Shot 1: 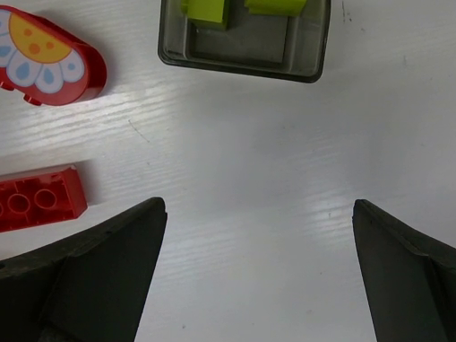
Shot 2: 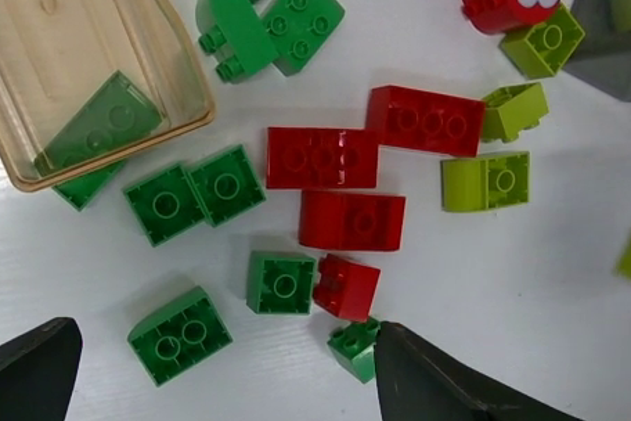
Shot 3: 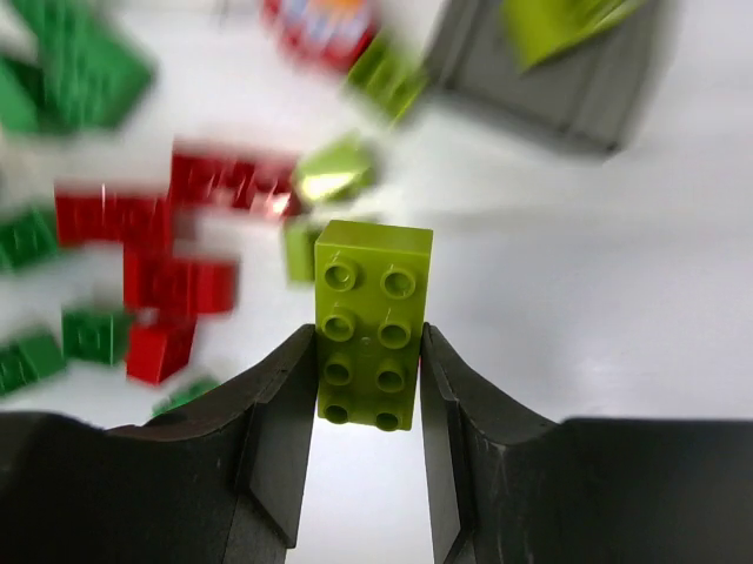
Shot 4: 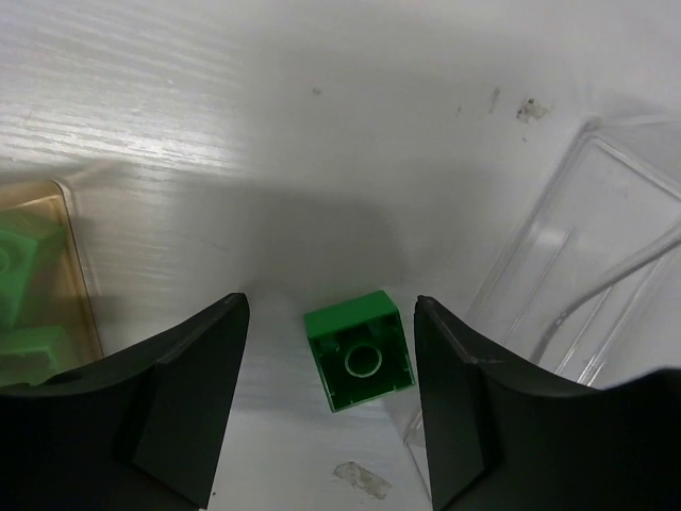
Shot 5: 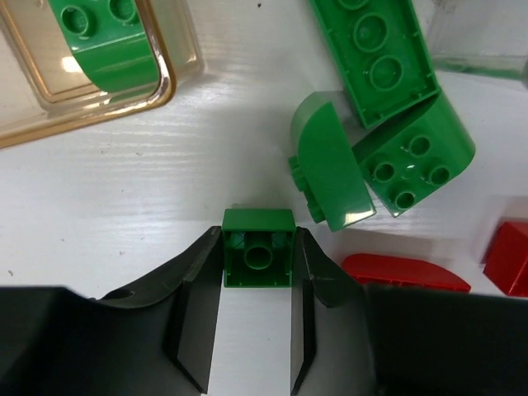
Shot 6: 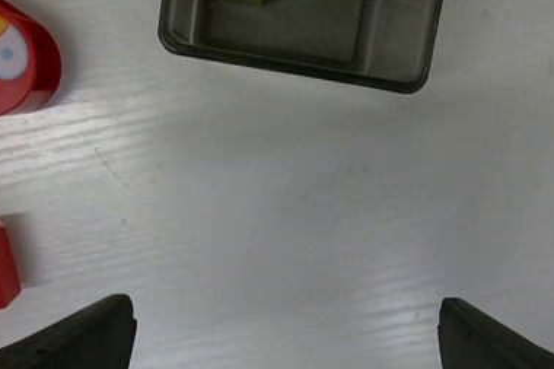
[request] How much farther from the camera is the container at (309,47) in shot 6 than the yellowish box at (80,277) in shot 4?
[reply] 86 millimetres
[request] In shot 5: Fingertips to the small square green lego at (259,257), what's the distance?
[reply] 11 millimetres
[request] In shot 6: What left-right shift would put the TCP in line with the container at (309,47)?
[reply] 6 millimetres right
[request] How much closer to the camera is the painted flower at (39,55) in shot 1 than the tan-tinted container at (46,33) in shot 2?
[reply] 69 millimetres
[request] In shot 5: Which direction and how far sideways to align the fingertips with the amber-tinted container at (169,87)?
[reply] 15 millimetres left
